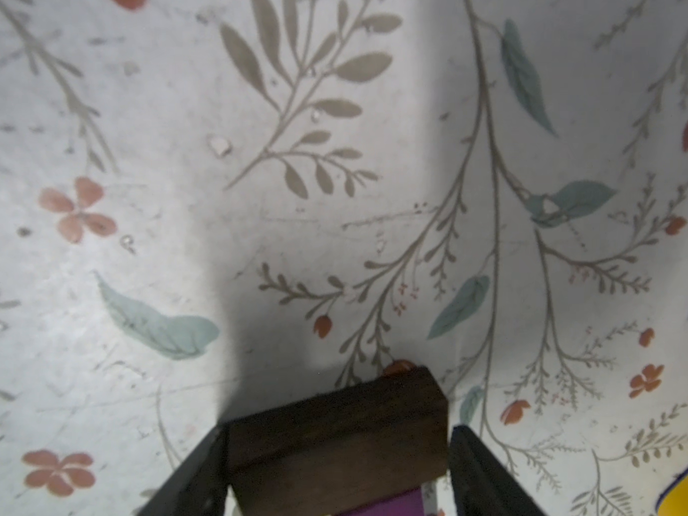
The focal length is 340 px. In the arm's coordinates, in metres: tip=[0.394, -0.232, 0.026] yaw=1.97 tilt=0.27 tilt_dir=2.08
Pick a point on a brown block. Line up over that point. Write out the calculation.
Brown block: pixel (324, 455)
Where the gripper would land: (342, 443)
Offset right in the image ~ -0.006 m
Offset up in the image ~ 0.006 m, after correcting for the viewing angle (in raw pixels, the point is below the landing spot)
Image right, in the arm's axes = (cos(yaw), sin(yaw)) = (cos(1.97), sin(1.97)) = (-0.389, 0.921)
Image up, in the arm's axes = (-sin(yaw), cos(yaw)) = (-0.921, -0.389)
Move = offset right * image right + offset up * image up = -0.006 * (-0.389, 0.921) + 0.006 * (-0.921, -0.389) = (-0.003, -0.008) m
Goal = tip + move = (0.394, -0.232) + (-0.003, -0.008) = (0.391, -0.240) m
Distance to move = sqrt((-0.003)**2 + (-0.008)**2) = 0.009 m
Lined up before moving (within 0.02 m)? 0.009 < 0.02, so yes
